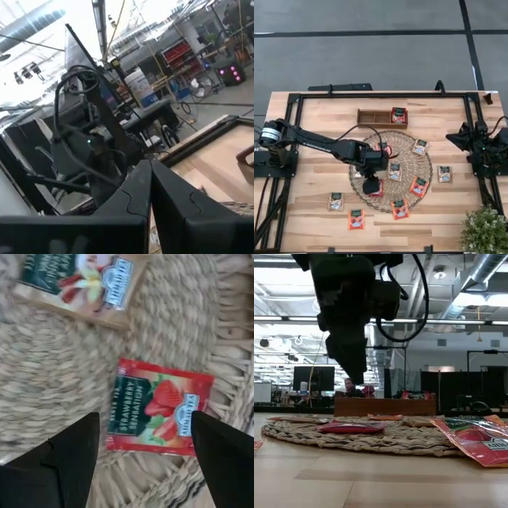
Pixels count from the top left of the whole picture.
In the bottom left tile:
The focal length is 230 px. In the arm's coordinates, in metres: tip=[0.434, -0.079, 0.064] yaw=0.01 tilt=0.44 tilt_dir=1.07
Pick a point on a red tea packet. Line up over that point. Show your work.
Red tea packet: at (156, 406)
Spot straight below the gripper: (124, 412)
Offset right in the picture: about 0.024 m
Offset up in the picture: about 0.004 m
Picture right, in the arm's axes = (cos(yaw), sin(yaw)) = (cos(0.01), sin(0.01)) = (1.000, 0.010)
Picture up, in the arm's axes = (-sin(yaw), cos(yaw)) = (-0.010, 1.000)
Move = offset right * picture right + offset up * picture up = 0.024 * (1.000, 0.010) + 0.004 * (-0.010, 1.000) = (0.024, 0.004) m
Goal = tip + move = (0.434, -0.079) + (0.024, 0.004) = (0.458, -0.075) m
Length of the move = sqrt(0.024^2 + 0.004^2) = 0.024 m
Already lined up (within 0.02 m)? 0.024 >= 0.02, so no
